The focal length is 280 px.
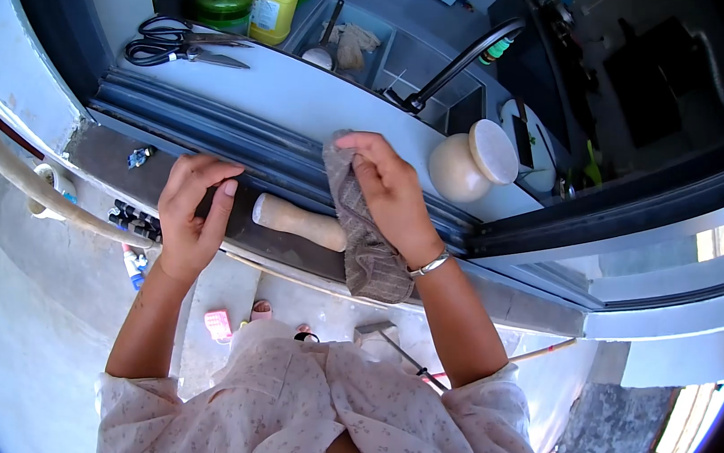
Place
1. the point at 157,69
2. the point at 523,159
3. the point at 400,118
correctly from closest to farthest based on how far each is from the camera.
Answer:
1. the point at 157,69
2. the point at 400,118
3. the point at 523,159

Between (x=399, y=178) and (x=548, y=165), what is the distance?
3.215ft

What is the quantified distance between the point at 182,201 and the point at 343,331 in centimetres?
133.3

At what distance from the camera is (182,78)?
27.2 cm

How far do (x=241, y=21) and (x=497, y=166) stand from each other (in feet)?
1.757

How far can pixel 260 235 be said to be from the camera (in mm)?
332

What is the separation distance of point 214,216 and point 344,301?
49.31 inches

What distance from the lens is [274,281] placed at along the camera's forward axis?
49.40 inches

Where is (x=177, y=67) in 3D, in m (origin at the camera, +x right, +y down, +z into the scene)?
(-0.252, -0.217, 0.270)

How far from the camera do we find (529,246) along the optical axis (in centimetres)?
28.9

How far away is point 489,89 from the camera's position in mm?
869

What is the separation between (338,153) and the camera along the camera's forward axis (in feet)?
0.939

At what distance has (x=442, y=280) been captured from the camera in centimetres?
27.8

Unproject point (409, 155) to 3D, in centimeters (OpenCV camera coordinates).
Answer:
(7.1, -10.3, 39.5)

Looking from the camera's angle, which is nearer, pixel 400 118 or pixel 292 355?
pixel 292 355

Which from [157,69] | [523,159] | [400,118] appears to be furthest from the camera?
[523,159]

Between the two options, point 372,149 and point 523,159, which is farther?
point 523,159

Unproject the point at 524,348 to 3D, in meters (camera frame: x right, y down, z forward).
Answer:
(1.620, 1.226, 2.206)

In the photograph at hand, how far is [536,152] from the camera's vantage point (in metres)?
0.879

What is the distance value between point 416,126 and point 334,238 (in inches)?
9.00

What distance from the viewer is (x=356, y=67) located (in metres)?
0.699

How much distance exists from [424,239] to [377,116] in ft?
0.671
